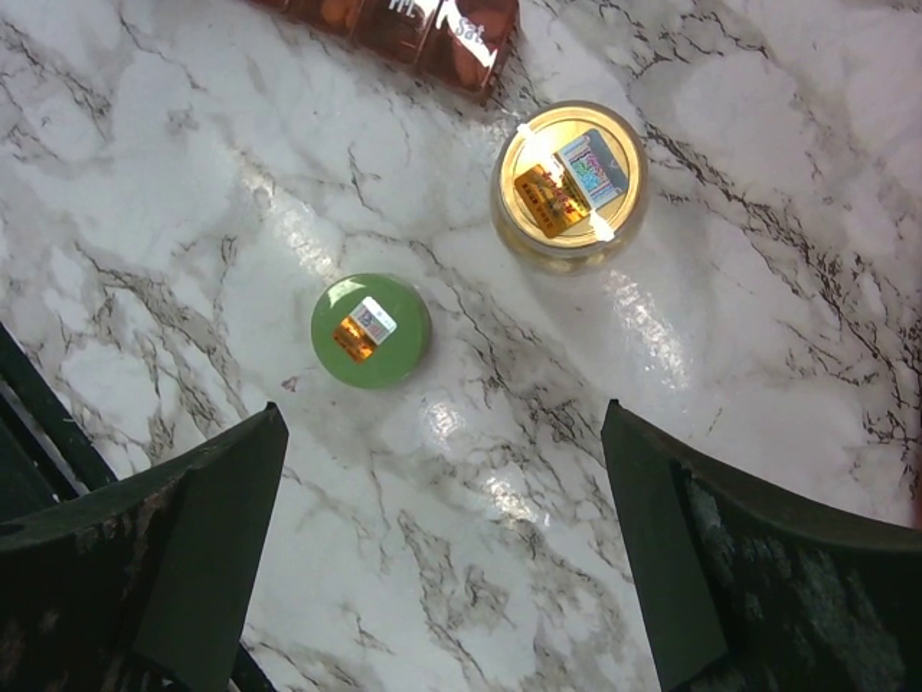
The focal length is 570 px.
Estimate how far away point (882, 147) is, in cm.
21.9
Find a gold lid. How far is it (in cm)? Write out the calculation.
Location: (565, 121)
Endpoints: (520, 229), (627, 122)
Span in the image = sqrt((627 - 520)^2 + (229 - 122)^2) = 151 px
True span: about 3.8 cm
Depth = focal length * true span / span in the image = 570 * 3.8 / 151 = 14.3 cm
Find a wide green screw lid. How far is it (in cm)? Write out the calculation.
Location: (369, 323)
Endpoints: (311, 331), (430, 331)
Span in the image = 430 - 311 = 119 px
True span: about 5.1 cm
Depth = focal length * true span / span in the image = 570 * 5.1 / 119 = 24.4 cm
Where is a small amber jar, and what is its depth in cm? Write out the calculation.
Location: (568, 188)
Endpoints: (491, 187), (646, 187)
Span in the image = 646 - 491 = 155 px
True span: about 4.0 cm
Depth = focal length * true span / span in the image = 570 * 4.0 / 155 = 14.7 cm
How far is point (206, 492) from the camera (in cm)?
10.5
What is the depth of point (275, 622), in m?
0.284
